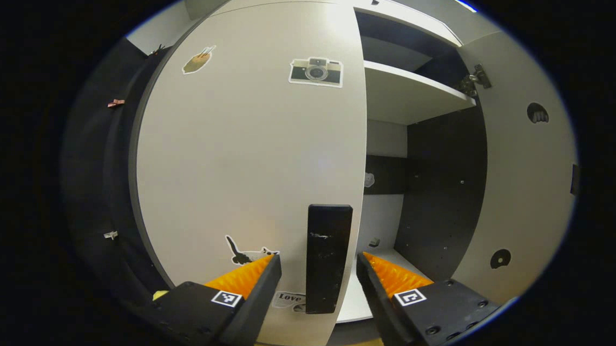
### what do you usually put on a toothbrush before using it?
toothpaste

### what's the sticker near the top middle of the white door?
a camera sticker

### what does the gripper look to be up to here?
It seems to be opening or closing a white cabinet door.

### Which is at a greater distance from the camera, the point at [426, 124] or the black upright bar handle at [328, 259]?
Comparing the point at [426, 124] with the black upright bar handle at [328, 259], the object at greater depth is the point at [426, 124].

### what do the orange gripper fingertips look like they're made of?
They look like soft plastic or rubber.

